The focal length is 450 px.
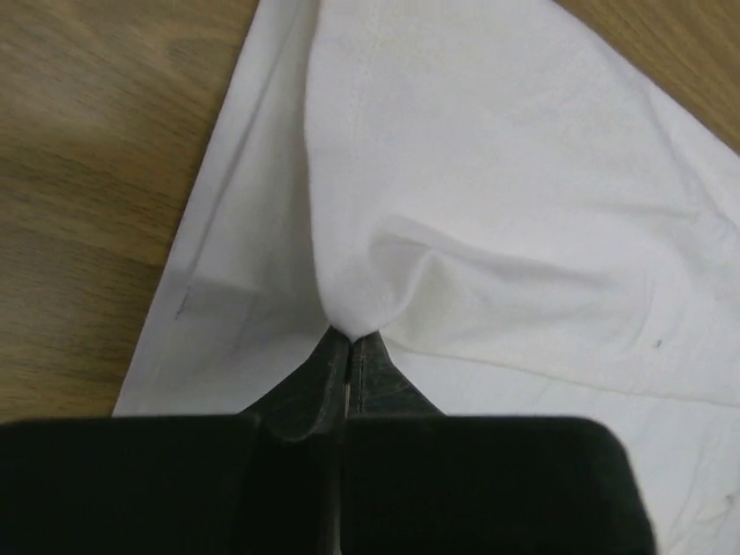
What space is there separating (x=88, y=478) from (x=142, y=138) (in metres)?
0.114

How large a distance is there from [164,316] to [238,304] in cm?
2.2

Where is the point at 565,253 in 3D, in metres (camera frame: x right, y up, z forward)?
(0.086, 0.013, 0.201)

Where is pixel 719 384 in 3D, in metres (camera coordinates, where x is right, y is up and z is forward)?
(0.218, -0.063, 0.282)

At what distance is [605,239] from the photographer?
0.211 meters

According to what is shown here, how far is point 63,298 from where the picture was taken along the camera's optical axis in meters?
0.124

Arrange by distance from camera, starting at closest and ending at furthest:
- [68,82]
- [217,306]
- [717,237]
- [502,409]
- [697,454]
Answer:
[68,82], [217,306], [502,409], [717,237], [697,454]

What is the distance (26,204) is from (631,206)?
0.757 ft

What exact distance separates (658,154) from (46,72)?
0.765 feet

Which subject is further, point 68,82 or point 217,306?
point 217,306

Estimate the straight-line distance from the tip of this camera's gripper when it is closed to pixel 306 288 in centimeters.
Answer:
2.2

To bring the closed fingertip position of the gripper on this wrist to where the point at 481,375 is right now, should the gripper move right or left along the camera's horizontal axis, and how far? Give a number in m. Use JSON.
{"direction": "right", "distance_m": 0.054}

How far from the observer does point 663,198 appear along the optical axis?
214 millimetres

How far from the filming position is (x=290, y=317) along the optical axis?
0.153 metres

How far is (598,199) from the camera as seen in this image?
0.659ft

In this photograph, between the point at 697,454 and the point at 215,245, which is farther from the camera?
the point at 697,454

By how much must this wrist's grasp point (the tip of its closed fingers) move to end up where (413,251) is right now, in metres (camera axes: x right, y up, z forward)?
(0.021, 0.028, 0.017)

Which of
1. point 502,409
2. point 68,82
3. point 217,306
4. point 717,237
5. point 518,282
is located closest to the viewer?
point 68,82

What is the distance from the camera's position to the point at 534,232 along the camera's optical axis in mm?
191

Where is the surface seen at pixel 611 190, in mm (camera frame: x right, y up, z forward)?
(107, 42, 201)

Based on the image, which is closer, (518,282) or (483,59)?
(483,59)

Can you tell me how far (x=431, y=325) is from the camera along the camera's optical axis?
0.582 feet

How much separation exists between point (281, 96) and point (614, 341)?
0.647ft

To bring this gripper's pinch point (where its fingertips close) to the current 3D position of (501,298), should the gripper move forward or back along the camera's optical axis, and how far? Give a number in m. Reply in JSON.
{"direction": "forward", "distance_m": 0.036}

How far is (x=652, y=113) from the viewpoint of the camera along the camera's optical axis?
19.9 centimetres

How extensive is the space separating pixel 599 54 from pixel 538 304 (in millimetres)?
103

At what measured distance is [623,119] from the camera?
192 mm
